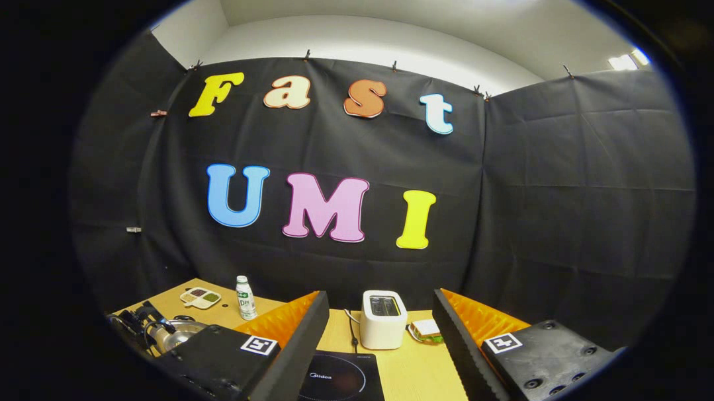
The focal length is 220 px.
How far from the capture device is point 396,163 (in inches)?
39.74

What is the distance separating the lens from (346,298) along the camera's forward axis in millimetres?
942

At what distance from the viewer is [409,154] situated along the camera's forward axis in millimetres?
1020

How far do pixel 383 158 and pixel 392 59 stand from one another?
99.7cm

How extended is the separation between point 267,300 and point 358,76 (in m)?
1.411

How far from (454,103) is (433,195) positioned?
701mm

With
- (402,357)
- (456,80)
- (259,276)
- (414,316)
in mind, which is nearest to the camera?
(402,357)

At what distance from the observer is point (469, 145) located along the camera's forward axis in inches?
41.76

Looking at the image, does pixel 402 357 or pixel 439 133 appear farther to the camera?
pixel 439 133

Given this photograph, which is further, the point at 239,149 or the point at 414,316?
the point at 239,149

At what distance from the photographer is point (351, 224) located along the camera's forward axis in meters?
0.971

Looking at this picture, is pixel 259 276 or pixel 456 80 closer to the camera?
pixel 259 276

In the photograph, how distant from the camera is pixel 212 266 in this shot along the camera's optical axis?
33.91 inches

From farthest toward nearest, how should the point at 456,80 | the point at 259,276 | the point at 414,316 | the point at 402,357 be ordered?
the point at 456,80 → the point at 259,276 → the point at 414,316 → the point at 402,357

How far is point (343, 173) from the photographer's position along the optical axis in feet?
3.239

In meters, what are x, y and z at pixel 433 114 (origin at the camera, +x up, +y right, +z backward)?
(0.555, 0.422, -1.059)

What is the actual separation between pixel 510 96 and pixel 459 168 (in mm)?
706

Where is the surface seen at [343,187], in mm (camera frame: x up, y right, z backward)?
(69, -65, -980)

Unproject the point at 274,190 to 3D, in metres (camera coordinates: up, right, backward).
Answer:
(0.052, -0.392, -0.954)

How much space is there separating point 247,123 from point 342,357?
1157 mm

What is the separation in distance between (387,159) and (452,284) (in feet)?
2.734

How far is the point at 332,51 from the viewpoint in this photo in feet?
3.650

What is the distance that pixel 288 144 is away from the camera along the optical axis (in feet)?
3.199
